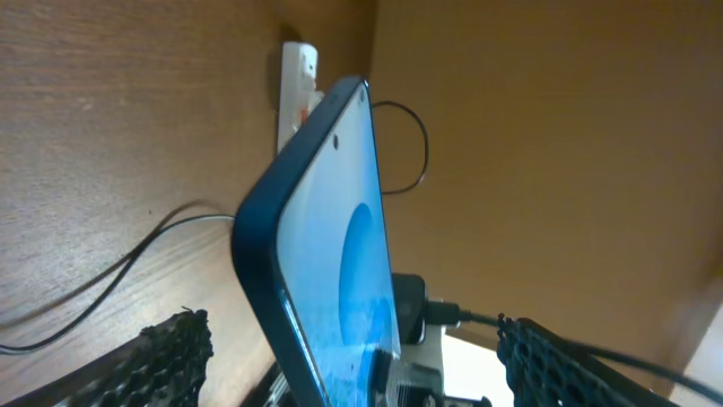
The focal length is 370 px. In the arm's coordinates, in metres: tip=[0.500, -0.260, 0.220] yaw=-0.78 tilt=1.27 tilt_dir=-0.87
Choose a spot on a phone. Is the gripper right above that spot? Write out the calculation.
Phone: at (310, 254)
Going straight down, the gripper lands at: (346, 330)
Error right in the image ≈ -0.012 m
Error up in the image ≈ 0.033 m
Image right, in the arm's axes = (cos(yaw), sin(yaw)) = (cos(-0.78), sin(-0.78)) = (0.711, -0.703)
Image up, in the arm's axes = (-sin(yaw), cos(yaw)) = (0.703, 0.711)
Move = error right · image right + error up · image up = -0.012 · (0.711, -0.703) + 0.033 · (0.703, 0.711) = (0.015, 0.032) m
Target = tip + move = (0.500, -0.260) + (0.015, 0.032) = (0.515, -0.228) m
Length of the move = √(0.015² + 0.032²) = 0.035 m
Lined up (within 0.02 m)? 0.035 ≥ 0.02, so no
